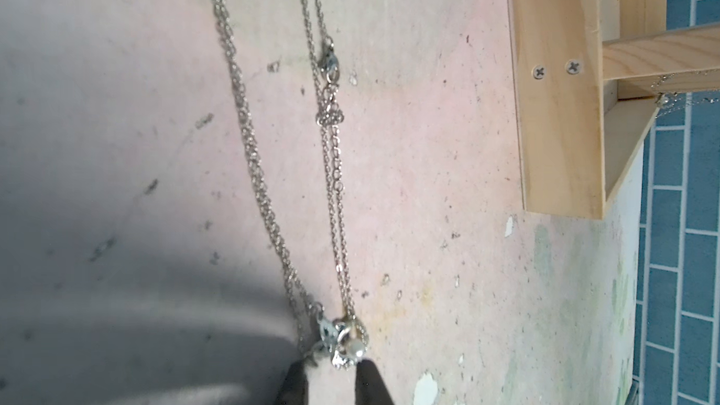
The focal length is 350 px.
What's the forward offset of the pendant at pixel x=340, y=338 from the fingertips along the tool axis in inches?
0.5
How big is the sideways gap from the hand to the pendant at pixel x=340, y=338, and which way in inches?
0.1 to the right
